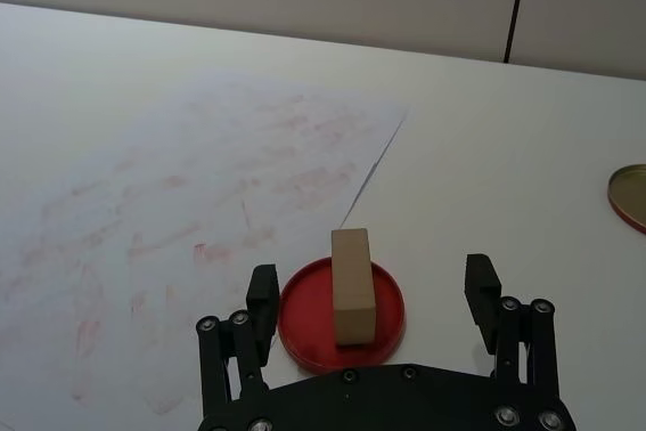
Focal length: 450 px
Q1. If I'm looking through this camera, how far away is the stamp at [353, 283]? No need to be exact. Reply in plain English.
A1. By my estimate, the stamp at [353, 283] is 8 inches from the camera.

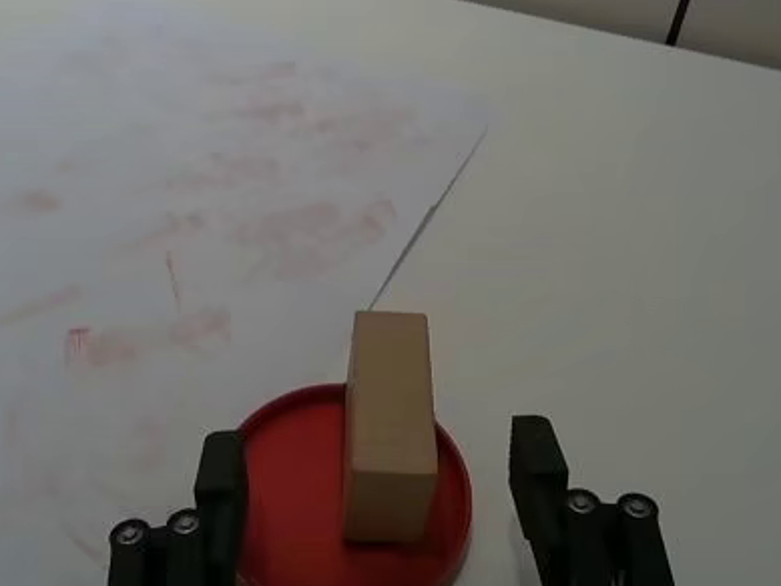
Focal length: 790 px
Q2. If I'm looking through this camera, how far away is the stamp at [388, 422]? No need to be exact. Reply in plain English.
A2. By my estimate, the stamp at [388, 422] is 7 inches from the camera.

